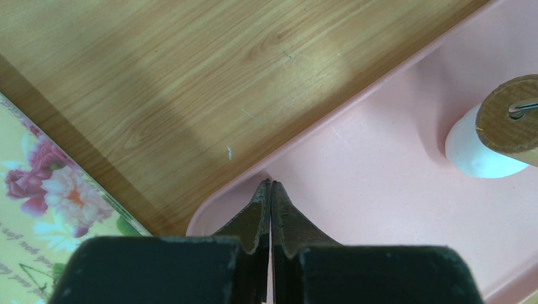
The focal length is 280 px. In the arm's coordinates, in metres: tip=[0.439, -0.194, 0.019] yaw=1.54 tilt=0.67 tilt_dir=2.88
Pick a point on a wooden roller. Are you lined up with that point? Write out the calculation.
Wooden roller: pixel (507, 98)
Going straight down, the gripper lands at: (269, 183)
Offset right in the image ≈ 0.089 m
Offset up in the image ≈ 0.051 m
Image right, in the arm's axes = (cos(yaw), sin(yaw)) = (cos(1.54), sin(1.54)) = (0.031, 1.000)
Image up, in the arm's axes = (-sin(yaw), cos(yaw)) = (-1.000, 0.031)
Move = offset right × image right + offset up × image up = 0.089 × (0.031, 1.000) + 0.051 × (-1.000, 0.031) = (-0.048, 0.091) m
Goal = tip + move = (0.439, -0.194) + (-0.048, 0.091) = (0.391, -0.103) m
Length of the move = √((-0.048)² + 0.091²) = 0.103 m
Lined up (within 0.02 m)? 0.103 ≥ 0.02, so no
